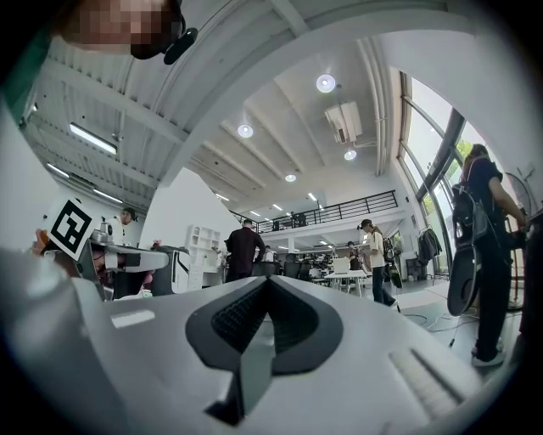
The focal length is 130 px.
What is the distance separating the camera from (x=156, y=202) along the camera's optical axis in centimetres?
219.5

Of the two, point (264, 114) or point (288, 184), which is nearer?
point (264, 114)

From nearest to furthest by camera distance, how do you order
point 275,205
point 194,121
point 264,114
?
point 194,121
point 264,114
point 275,205

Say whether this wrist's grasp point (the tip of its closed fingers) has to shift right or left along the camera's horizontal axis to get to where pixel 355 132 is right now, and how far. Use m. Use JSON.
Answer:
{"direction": "right", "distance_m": 3.006}

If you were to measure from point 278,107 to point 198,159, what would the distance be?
4.390m

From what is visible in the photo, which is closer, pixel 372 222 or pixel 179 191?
pixel 179 191

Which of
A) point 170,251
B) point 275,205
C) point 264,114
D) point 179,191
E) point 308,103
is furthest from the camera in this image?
point 275,205

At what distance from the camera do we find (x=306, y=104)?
349.5cm

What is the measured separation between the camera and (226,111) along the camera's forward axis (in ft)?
3.574

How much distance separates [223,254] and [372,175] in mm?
6864

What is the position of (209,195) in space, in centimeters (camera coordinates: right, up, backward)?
(-194.5, 54.9, -406.8)

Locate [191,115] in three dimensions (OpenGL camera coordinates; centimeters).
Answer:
(-99.3, 124.6, -128.2)

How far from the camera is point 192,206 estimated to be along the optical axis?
11.084ft

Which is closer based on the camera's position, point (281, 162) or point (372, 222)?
point (372, 222)

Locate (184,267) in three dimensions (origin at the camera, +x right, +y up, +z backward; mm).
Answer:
(-1492, -982, -1956)

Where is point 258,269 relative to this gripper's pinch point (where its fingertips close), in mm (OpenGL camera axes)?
(-146, -844, -1794)

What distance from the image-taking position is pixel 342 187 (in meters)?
5.478

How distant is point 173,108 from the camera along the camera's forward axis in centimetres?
113.7

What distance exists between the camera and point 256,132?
188.81 inches

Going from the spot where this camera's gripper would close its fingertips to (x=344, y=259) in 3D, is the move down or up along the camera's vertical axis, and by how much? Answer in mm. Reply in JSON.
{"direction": "down", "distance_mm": 733}

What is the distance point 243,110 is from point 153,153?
11.566 feet

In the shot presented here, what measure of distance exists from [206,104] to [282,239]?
6102 mm

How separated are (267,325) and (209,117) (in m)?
2.705

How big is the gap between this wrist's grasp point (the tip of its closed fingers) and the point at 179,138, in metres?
2.085

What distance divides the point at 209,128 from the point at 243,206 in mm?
7820

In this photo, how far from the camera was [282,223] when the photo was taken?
720.1 centimetres

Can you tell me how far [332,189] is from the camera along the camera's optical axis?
576.6 cm
